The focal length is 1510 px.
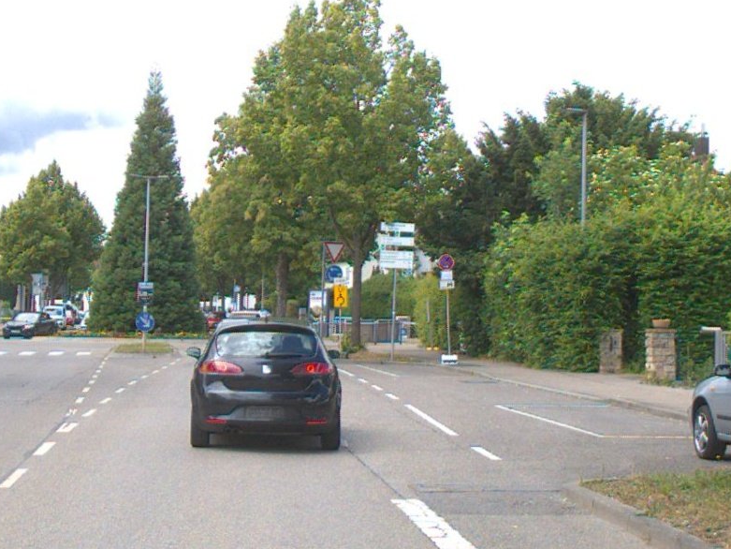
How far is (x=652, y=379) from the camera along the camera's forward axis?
106 ft

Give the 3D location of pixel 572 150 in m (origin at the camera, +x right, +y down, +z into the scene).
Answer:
(5.48, -3.16, 41.08)

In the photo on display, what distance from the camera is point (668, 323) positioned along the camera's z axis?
3592cm

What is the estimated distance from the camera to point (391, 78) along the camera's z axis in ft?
152

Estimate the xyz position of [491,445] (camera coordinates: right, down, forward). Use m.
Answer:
(1.48, 1.93, 18.05)

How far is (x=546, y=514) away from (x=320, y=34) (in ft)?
121

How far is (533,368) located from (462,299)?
10494 mm

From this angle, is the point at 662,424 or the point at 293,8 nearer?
the point at 662,424

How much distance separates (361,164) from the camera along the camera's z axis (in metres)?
48.3

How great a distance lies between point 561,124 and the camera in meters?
41.4

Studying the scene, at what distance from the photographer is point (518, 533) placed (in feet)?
35.5

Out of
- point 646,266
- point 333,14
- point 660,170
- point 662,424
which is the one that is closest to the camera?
point 662,424

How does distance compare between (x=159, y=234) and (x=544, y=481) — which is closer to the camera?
(x=544, y=481)

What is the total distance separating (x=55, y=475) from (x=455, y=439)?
6.12 meters

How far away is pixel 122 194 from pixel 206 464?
58.5m

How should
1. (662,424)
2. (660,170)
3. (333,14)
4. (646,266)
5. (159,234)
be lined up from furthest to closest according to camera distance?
(159,234)
(333,14)
(660,170)
(646,266)
(662,424)

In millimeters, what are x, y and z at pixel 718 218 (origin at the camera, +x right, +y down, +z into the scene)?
(8409, -1251, 37107)

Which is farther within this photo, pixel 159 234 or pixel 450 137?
pixel 159 234

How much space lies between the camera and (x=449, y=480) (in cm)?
1418

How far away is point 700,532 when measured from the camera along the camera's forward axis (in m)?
10.2

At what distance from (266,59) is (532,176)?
11722 millimetres

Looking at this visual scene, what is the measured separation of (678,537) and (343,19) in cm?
3912

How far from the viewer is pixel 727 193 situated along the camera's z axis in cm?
3926
